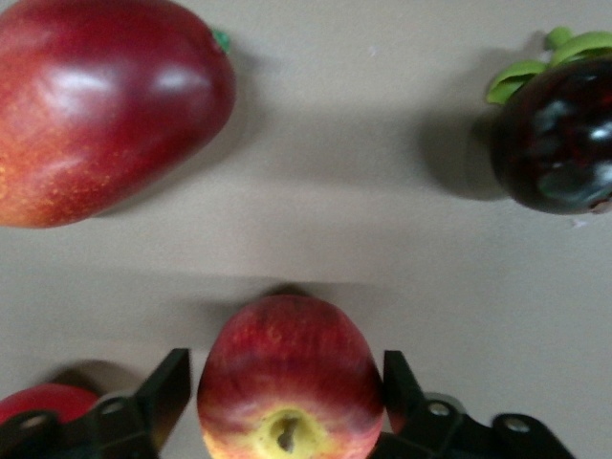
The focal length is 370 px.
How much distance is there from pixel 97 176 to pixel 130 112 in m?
0.024

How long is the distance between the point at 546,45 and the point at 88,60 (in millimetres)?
175

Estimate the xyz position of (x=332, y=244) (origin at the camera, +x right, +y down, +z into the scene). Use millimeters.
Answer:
(11, 5, 177)

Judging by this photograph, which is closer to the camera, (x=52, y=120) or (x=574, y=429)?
(x=52, y=120)

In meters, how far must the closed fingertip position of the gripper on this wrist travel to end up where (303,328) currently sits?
0.042

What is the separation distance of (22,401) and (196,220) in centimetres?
10.2

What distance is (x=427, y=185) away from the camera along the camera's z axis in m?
0.172

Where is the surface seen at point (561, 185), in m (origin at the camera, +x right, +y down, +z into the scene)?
(0.088, -0.017, 0.128)

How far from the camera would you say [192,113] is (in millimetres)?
120

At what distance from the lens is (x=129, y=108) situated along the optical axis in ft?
0.358

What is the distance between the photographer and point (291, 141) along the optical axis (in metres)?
0.165

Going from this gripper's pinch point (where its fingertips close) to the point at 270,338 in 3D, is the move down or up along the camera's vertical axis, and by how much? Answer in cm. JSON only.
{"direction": "up", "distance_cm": 2.5}

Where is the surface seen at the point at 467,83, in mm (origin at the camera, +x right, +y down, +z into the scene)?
(69, -66, 161)

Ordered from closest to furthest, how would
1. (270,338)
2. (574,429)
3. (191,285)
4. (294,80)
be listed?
(270,338)
(294,80)
(191,285)
(574,429)

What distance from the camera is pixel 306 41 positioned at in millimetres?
155

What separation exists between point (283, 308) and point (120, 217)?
0.091m

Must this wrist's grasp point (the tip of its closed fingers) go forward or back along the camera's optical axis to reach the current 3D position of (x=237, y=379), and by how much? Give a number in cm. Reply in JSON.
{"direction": "back", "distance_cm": 3.9}

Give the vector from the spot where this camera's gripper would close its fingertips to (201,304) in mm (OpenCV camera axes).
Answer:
(-43, -27, 19)

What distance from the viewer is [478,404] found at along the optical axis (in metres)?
0.202

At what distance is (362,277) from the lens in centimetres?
18.2

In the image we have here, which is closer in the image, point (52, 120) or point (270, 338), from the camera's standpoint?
point (52, 120)

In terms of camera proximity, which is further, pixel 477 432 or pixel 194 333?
pixel 194 333

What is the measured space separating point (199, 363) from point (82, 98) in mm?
138

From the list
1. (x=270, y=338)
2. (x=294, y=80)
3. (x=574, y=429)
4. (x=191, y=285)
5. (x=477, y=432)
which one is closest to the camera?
(x=477, y=432)

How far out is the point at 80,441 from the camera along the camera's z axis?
0.331 feet

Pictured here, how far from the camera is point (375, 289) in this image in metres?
0.184

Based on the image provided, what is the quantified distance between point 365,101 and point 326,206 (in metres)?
0.049
